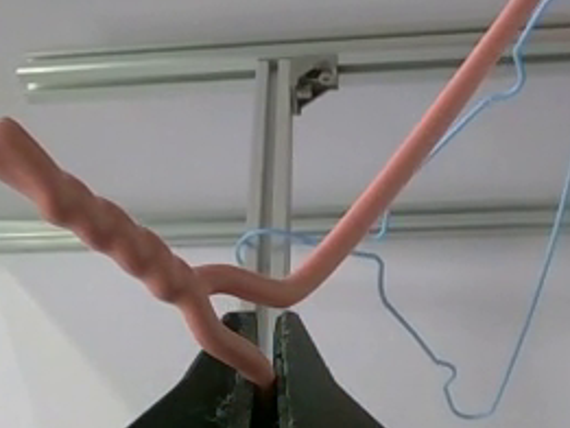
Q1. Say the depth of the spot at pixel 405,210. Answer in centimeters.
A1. That's 102.1 centimeters.

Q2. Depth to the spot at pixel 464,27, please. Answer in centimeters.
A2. 74.7 centimeters from the camera.

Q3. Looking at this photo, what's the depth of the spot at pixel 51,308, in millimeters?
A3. 1007 millimeters.

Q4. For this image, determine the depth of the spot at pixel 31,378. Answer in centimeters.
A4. It's about 94.1 centimeters away.

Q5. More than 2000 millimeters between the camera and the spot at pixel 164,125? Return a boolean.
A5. False

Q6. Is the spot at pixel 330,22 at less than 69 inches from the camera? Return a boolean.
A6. True

